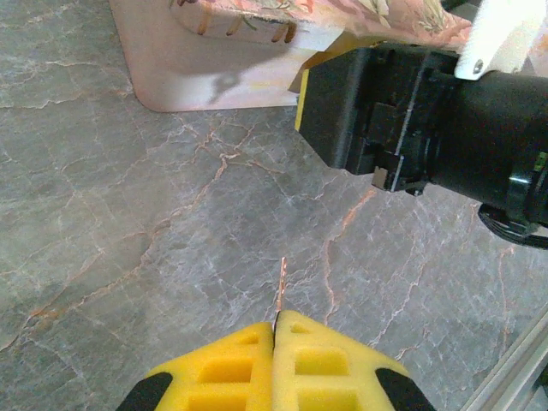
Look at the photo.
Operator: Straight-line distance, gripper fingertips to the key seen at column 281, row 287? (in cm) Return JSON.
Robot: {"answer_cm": 11.9}
